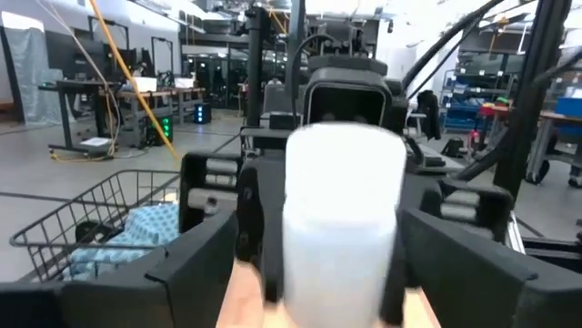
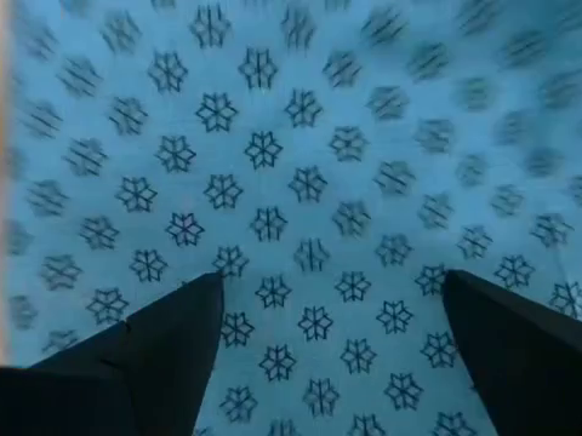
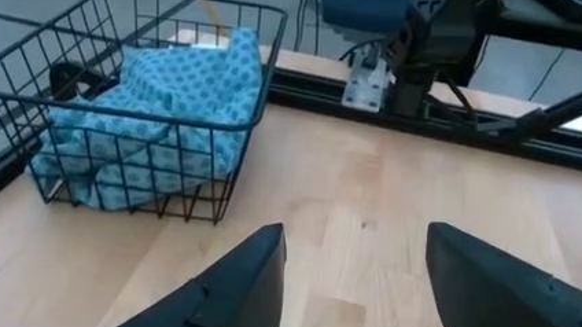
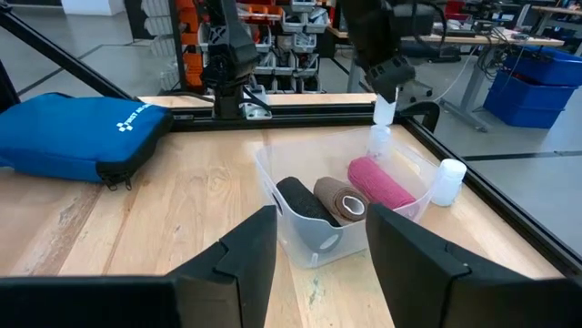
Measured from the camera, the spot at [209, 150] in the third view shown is 0.35m away.
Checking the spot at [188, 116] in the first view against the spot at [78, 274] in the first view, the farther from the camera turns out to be the spot at [188, 116] in the first view.
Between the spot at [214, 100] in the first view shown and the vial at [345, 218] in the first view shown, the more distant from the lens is the spot at [214, 100] in the first view shown.
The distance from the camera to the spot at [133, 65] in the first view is 4.67m.
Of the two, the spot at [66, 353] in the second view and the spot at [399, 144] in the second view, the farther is the spot at [399, 144] in the second view.
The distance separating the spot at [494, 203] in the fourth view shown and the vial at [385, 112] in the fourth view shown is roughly 0.20m.
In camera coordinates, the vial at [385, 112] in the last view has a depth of 0.46m.
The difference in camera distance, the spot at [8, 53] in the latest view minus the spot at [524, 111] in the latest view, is 0.79m.
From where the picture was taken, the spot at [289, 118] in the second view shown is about 0.11m away.
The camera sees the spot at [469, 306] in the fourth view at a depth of 0.05m.
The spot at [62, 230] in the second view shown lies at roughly 0.11m from the camera.
